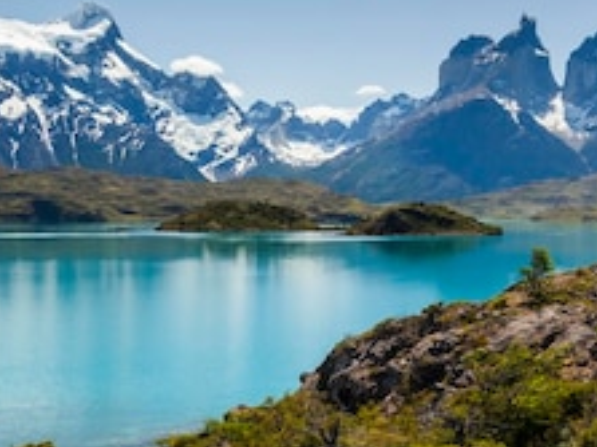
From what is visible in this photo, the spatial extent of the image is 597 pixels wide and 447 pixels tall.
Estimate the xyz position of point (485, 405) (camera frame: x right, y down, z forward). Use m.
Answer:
(8.88, 8.69, 36.59)

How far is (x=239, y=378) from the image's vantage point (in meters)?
74.0

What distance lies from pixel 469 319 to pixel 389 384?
1025 cm

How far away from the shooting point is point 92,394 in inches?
2638

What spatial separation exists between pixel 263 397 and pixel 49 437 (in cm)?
1896

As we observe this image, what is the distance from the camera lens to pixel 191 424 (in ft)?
192

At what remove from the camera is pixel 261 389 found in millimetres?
70492

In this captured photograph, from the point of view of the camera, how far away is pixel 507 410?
35.2m

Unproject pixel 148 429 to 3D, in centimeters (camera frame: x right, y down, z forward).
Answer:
(-1067, 1505, 5726)

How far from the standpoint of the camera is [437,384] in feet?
155

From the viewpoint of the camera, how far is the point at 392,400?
48.0 m

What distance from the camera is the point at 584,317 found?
165 feet

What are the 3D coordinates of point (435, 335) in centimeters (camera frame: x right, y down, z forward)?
(944, 790, 5403)

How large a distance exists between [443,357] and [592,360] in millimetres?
10190

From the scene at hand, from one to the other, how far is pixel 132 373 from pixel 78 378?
16.5 feet

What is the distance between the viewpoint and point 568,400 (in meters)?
35.1
